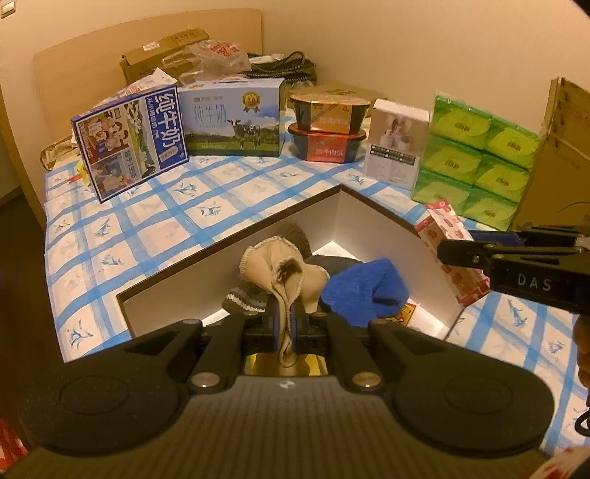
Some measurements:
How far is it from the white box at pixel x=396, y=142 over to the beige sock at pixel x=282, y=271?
roughly 54cm
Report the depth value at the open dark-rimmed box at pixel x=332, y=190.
roughly 40cm
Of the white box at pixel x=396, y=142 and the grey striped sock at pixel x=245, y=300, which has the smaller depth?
the grey striped sock
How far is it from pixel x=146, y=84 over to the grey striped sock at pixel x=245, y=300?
roughly 75cm
